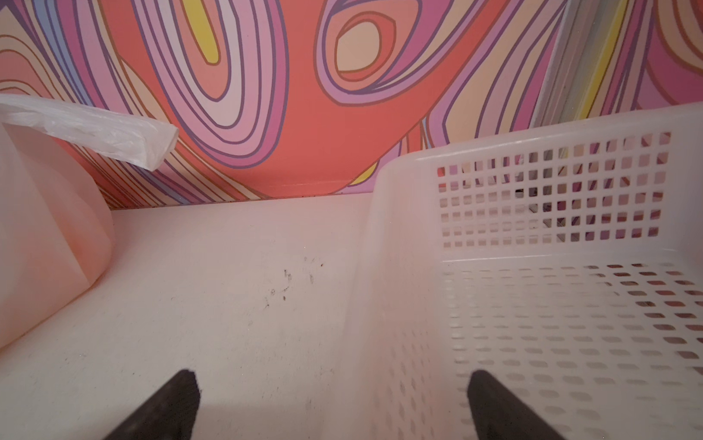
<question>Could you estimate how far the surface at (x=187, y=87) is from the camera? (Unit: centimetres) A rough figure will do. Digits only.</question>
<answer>39</answer>
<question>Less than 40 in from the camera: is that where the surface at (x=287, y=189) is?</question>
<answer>Yes.</answer>
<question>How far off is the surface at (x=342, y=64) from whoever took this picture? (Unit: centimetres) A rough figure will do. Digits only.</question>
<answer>39</answer>
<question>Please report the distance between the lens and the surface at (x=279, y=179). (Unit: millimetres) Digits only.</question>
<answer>464</answer>
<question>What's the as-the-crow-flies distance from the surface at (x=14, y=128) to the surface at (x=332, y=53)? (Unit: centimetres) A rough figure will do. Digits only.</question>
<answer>33</answer>
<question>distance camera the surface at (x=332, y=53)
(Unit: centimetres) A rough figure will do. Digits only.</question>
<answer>38</answer>
